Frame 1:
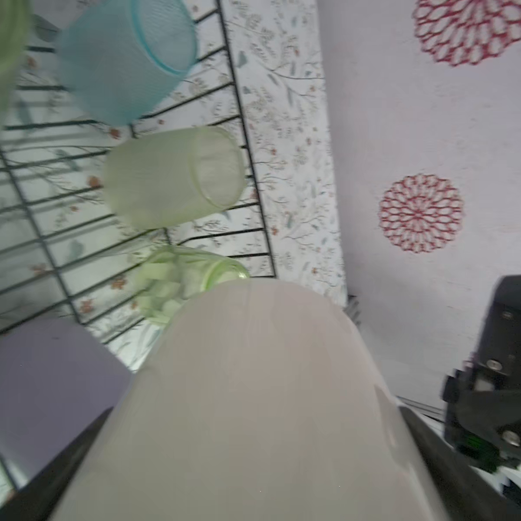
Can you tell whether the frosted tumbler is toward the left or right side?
left
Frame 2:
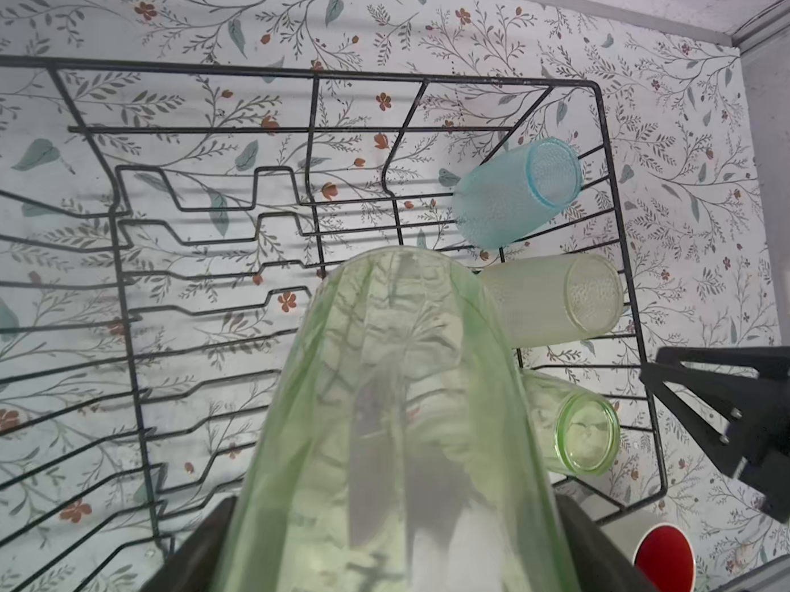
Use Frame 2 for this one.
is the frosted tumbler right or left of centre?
right
